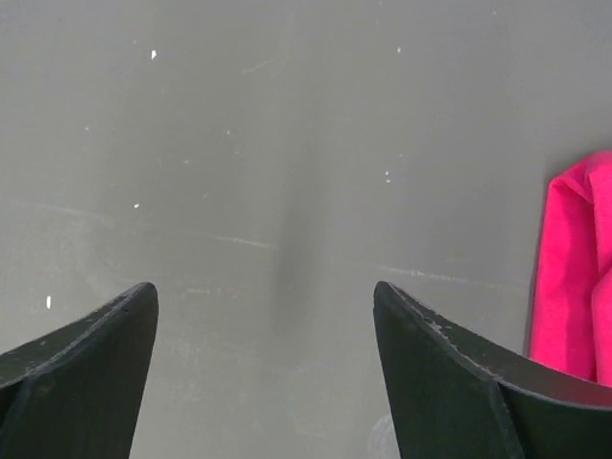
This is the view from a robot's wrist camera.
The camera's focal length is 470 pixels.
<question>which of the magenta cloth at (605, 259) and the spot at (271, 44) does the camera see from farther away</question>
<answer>the spot at (271, 44)</answer>
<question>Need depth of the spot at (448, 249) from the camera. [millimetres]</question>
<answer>306 millimetres</answer>
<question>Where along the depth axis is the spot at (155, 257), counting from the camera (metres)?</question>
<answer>0.309 metres</answer>
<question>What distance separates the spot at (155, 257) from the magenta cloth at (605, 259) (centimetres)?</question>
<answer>27.1 centimetres</answer>
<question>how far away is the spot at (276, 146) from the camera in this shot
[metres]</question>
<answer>0.312 metres</answer>
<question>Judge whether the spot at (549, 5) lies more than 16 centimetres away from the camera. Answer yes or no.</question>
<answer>yes</answer>
